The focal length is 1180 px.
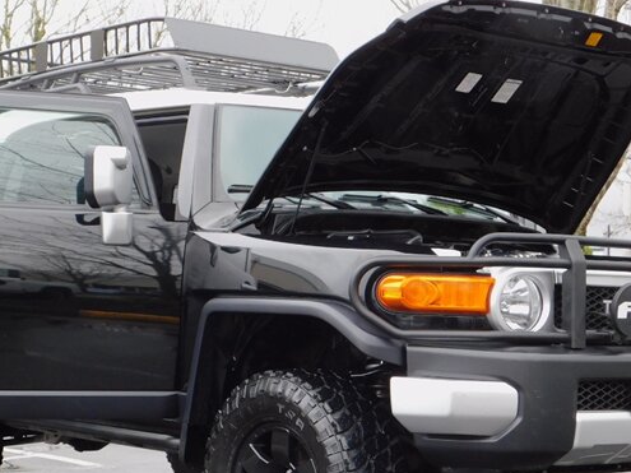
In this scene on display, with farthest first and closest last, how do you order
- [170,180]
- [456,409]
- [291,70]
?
[291,70] > [170,180] > [456,409]

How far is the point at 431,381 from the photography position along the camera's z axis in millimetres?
3780

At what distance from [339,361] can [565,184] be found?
1677 millimetres

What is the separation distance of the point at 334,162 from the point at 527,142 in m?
1.02

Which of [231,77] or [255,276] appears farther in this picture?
[231,77]

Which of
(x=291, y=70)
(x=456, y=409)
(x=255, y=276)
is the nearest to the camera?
(x=456, y=409)

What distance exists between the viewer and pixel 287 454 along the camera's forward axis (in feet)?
14.2

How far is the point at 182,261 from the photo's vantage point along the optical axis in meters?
4.86

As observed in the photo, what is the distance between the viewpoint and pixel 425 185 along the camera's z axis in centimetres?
532

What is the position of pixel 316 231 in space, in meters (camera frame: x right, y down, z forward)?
(0.01, -0.02, 4.89)

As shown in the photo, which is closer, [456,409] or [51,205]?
[456,409]

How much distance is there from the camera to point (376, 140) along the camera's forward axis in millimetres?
4875

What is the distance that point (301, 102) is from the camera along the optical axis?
5.41 metres

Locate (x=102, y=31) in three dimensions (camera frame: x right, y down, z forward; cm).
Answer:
(-114, -110, 633)

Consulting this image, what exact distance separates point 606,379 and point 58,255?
2.24 meters

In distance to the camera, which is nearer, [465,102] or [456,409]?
[456,409]

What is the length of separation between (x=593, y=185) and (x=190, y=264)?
201cm

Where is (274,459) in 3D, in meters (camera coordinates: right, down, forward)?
(-0.15, 0.84, 4.41)

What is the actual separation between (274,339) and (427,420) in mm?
1072

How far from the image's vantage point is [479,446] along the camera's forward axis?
3820 millimetres

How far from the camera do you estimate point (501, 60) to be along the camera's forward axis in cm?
482

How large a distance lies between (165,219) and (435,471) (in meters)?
1.55

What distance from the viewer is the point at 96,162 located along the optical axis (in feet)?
15.1
